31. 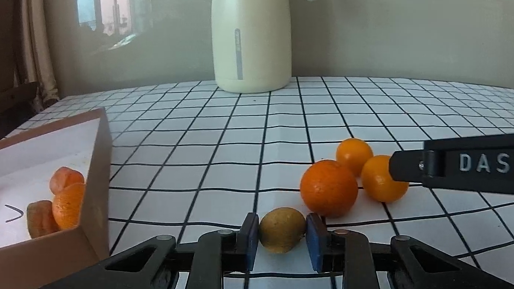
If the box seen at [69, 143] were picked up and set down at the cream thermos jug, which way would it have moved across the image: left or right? right
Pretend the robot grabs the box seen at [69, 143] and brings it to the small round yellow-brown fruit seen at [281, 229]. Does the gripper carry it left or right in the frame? right
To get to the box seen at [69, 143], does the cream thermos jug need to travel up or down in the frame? down
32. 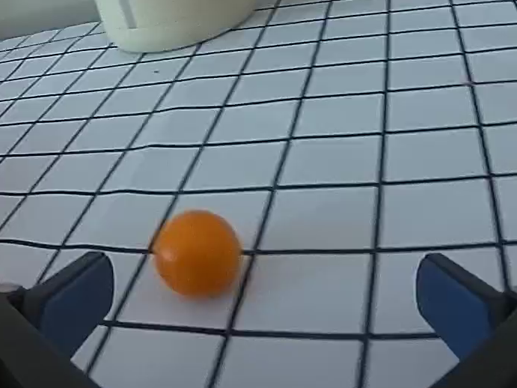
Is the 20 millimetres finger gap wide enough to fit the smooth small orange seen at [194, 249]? no
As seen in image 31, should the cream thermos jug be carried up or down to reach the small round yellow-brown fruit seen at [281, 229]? down
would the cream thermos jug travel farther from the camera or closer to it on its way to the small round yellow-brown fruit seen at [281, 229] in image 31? closer
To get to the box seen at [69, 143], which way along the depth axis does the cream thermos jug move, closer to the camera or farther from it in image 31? closer
